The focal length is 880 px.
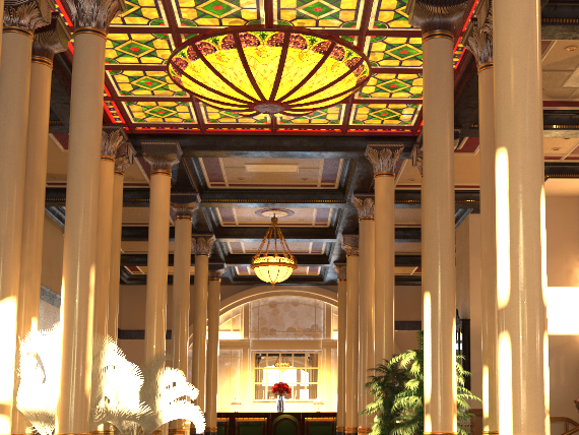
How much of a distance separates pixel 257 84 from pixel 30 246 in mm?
3933

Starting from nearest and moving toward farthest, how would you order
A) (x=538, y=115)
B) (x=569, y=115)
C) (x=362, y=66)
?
(x=538, y=115) < (x=362, y=66) < (x=569, y=115)

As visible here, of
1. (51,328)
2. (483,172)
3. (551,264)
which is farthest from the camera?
(51,328)

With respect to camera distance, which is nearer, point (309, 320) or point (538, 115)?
point (538, 115)

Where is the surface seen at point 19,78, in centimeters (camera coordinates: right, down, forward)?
(-299, -151, 1011)

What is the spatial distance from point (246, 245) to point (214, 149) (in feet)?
32.9

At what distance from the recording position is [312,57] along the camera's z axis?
40.0 ft

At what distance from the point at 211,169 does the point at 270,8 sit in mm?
7340

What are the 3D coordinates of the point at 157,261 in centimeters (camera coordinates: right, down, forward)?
(-223, 77, 1530)

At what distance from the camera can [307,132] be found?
52.5ft

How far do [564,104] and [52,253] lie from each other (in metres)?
13.4

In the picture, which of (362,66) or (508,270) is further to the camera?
(362,66)

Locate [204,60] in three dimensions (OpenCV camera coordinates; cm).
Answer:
(-116, -210, 1233)

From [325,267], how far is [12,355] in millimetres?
19847

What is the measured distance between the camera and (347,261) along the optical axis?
22995mm

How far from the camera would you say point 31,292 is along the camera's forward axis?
34.1 feet

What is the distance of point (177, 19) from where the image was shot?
11.8 metres

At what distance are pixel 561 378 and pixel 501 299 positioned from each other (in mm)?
14862

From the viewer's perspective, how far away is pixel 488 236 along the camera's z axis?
34.6 ft

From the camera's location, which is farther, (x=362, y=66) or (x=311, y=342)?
(x=311, y=342)

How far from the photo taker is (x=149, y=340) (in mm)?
14987

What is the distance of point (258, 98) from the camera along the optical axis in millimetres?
12875

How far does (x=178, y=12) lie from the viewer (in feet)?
38.0
